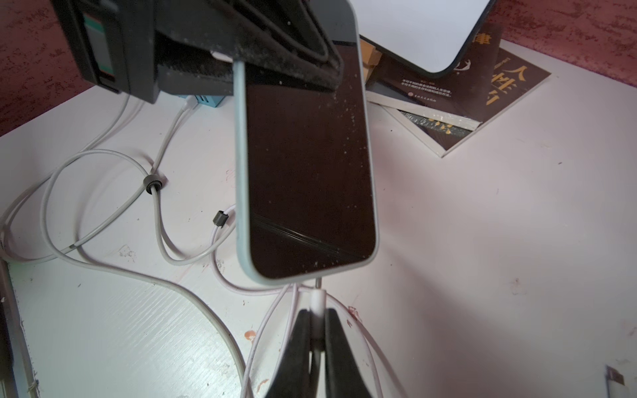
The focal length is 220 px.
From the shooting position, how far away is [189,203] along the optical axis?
26.8 centimetres

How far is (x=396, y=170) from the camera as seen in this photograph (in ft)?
0.884

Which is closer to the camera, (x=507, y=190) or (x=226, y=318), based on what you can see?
(x=226, y=318)

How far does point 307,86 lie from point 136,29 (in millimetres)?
64

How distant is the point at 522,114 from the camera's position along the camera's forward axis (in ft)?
0.971

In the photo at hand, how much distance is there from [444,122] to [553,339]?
22.0 centimetres

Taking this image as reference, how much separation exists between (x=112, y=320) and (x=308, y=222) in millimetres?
248

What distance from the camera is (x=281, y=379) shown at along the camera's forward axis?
0.201 feet

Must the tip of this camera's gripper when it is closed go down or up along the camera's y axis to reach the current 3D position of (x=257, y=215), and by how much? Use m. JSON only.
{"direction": "up", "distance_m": 0.043}

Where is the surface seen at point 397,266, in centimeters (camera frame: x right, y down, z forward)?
(8.2, 6.6, 22.0)

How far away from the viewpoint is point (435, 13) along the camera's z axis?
0.244m

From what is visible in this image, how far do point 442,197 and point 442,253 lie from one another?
0.061m

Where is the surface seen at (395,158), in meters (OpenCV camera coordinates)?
(0.101, -0.042, 0.278)

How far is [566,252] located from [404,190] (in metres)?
0.157

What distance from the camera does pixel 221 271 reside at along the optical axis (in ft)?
0.753

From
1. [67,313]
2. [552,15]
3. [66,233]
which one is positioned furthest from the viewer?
[552,15]

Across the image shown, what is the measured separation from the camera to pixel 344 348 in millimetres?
71

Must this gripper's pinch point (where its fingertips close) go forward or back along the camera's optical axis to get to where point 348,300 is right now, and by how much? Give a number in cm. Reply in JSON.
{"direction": "forward", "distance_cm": 11.4}

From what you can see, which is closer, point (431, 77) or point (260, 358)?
point (260, 358)

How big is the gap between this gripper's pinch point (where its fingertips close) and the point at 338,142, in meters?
0.078

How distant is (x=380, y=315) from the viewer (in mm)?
202

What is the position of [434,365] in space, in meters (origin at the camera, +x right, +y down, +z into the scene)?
(0.098, 0.131, 0.183)

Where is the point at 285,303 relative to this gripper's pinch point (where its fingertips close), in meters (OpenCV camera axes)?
(-0.028, 0.046, 0.116)

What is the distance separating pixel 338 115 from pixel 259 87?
0.041m

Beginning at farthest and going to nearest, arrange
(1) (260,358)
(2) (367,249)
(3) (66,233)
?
(3) (66,233) → (1) (260,358) → (2) (367,249)

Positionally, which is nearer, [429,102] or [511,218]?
[511,218]

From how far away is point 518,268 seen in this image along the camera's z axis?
212mm
